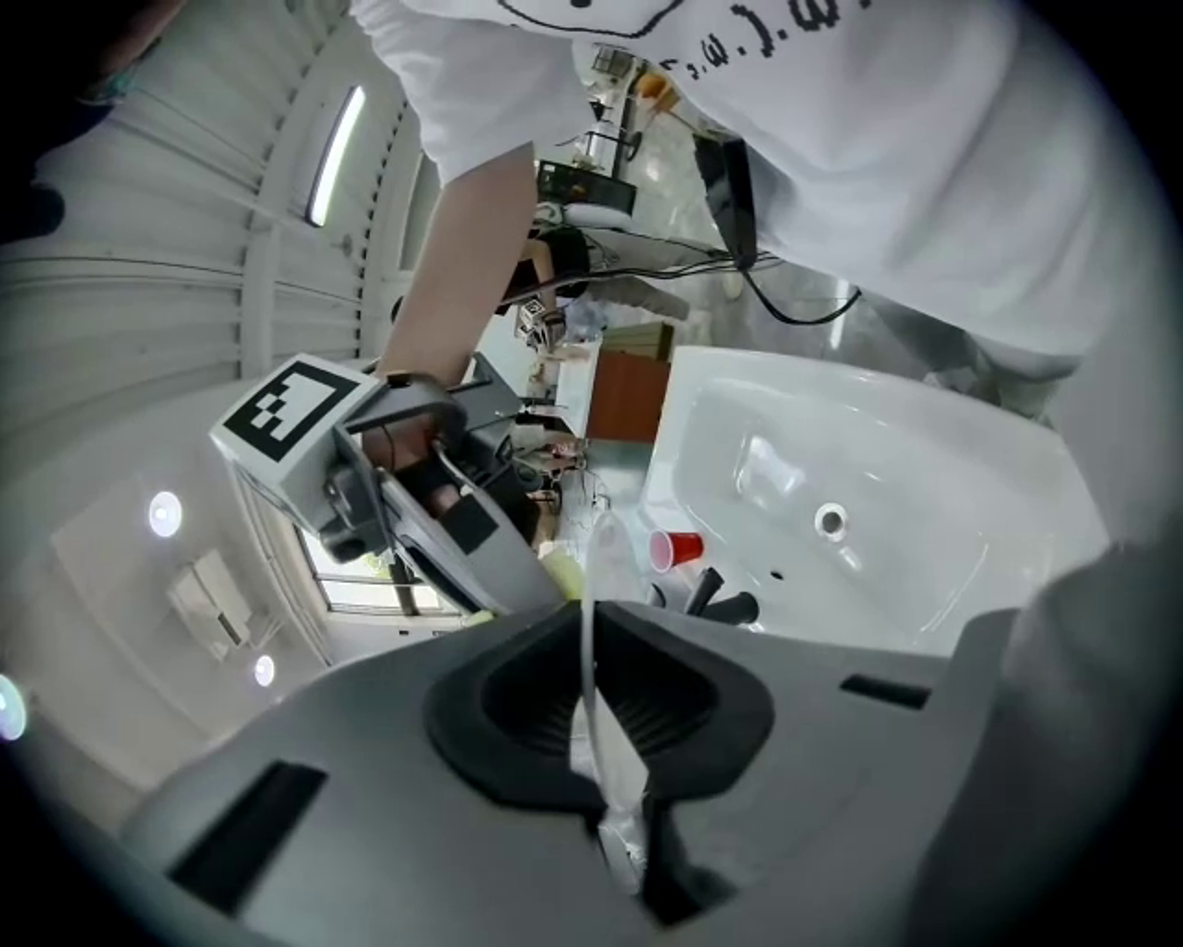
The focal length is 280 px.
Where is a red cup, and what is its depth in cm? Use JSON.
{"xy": [671, 550], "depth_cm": 43.0}
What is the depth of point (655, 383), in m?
1.173
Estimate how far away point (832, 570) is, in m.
0.318
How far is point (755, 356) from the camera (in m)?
0.367
